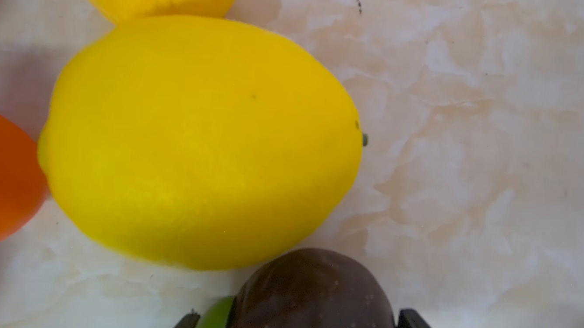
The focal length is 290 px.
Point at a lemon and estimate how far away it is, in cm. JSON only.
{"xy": [202, 140], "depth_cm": 6.3}
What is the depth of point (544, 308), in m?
0.125
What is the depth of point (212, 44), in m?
0.065
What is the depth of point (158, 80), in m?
0.062
